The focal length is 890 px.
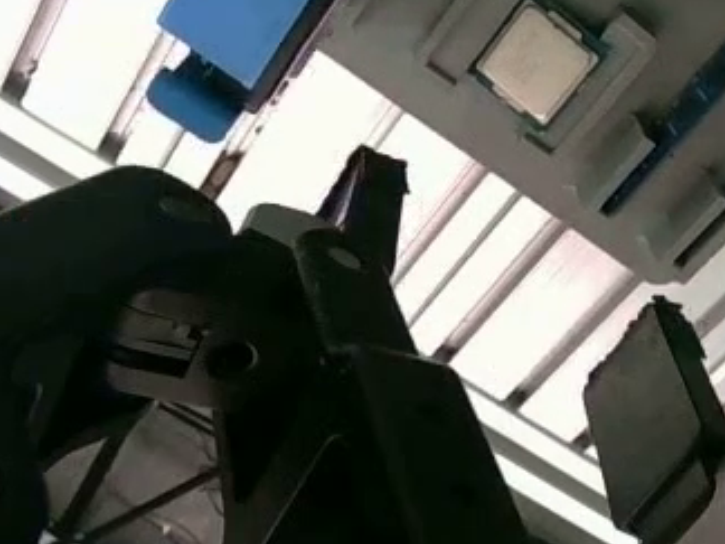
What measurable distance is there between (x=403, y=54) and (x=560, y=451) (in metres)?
0.198

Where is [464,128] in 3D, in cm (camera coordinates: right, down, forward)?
(3.8, -5.2, 32.8)

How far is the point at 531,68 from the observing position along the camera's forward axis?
0.306m

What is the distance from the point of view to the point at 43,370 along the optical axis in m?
0.087

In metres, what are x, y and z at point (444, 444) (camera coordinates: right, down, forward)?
(0.008, 0.016, 0.083)

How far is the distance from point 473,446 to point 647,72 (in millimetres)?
258

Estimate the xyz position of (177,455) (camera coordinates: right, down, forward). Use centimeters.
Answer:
(-31.2, 31.5, 154.0)

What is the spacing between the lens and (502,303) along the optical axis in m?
0.372

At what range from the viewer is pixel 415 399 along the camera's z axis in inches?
3.41

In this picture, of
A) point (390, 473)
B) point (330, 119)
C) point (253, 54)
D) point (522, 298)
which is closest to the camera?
point (390, 473)

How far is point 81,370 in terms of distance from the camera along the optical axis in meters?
0.099

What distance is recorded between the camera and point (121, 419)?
0.100m

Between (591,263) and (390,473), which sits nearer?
(390,473)

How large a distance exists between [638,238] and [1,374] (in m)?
0.298

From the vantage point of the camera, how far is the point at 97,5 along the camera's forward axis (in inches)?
13.14

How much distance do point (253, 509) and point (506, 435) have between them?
0.317 m

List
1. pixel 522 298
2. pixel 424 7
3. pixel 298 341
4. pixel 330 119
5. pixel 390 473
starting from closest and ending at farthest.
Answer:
pixel 390 473
pixel 298 341
pixel 424 7
pixel 330 119
pixel 522 298

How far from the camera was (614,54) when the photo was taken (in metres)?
0.299

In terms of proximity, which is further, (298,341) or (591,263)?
(591,263)

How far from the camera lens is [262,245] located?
0.113m

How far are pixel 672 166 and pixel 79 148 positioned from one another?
0.748ft

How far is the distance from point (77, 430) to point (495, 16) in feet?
0.790
